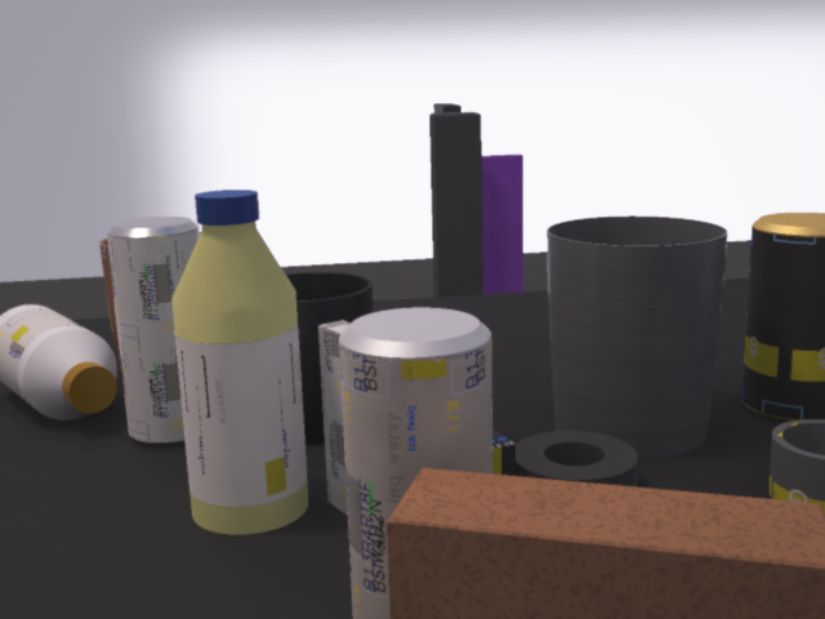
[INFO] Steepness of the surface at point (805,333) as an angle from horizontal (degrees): 90
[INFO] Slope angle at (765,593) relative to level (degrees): 90
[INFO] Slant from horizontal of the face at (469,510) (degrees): 0
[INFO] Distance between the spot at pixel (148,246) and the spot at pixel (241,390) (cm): 13.9
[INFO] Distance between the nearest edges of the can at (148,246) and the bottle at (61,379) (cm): 0.9
